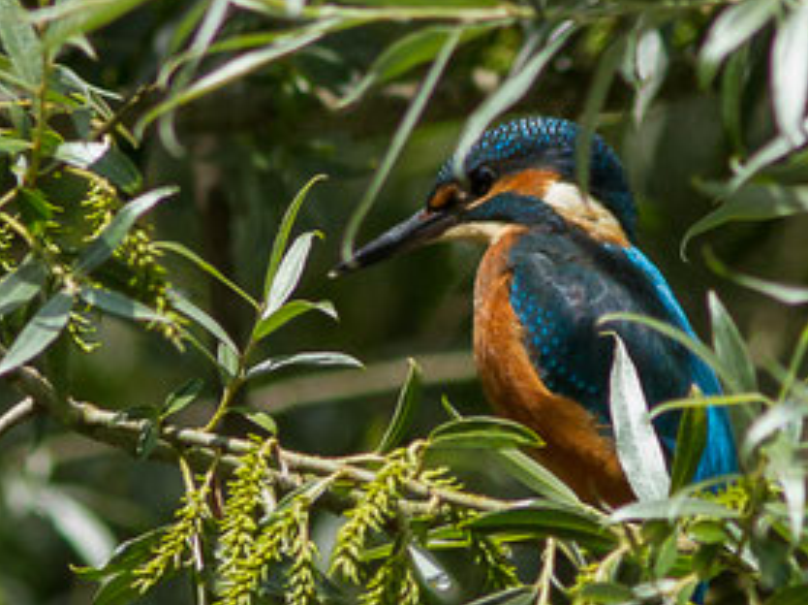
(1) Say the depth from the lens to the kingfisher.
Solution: 703 millimeters
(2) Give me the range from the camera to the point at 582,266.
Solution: 716 millimeters
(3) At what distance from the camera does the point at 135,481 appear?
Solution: 864 millimeters
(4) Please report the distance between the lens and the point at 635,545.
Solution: 476 millimeters
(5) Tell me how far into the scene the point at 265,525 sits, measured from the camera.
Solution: 493 millimeters
